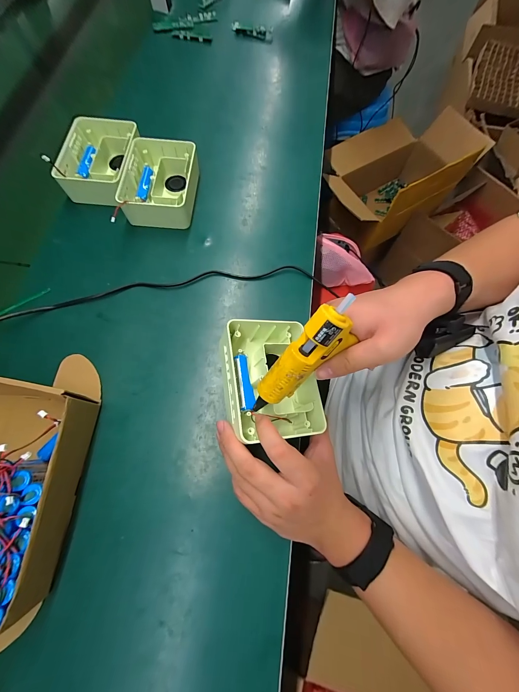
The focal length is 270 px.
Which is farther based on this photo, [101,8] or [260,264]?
[101,8]

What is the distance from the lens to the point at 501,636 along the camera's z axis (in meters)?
0.249

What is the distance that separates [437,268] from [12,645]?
1.939 feet

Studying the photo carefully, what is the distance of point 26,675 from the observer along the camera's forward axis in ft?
0.891

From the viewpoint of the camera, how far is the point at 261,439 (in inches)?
10.48

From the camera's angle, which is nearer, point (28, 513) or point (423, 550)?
point (28, 513)

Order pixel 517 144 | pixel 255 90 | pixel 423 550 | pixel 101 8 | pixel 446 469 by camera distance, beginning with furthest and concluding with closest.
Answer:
pixel 517 144, pixel 101 8, pixel 255 90, pixel 423 550, pixel 446 469

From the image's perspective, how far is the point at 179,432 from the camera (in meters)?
0.349

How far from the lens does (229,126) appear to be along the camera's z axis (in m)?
0.550

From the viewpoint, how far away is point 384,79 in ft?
3.006

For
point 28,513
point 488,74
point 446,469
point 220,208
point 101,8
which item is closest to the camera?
point 28,513

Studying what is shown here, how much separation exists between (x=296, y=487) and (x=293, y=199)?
46.9 cm

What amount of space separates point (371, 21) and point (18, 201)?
1.022 metres

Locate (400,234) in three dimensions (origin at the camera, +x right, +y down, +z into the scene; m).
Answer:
(0.549, -0.436, 1.055)

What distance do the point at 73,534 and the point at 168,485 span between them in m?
0.115

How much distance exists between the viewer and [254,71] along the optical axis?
23.95 inches

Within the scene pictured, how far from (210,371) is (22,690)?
365 mm

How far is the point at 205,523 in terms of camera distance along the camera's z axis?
1.030 feet

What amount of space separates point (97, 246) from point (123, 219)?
62mm

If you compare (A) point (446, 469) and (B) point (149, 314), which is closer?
(A) point (446, 469)

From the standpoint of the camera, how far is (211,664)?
0.275 meters

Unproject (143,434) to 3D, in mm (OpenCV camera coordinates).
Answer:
(-149, 113, 349)

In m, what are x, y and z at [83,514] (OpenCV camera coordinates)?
(-0.207, 0.199, 0.319)
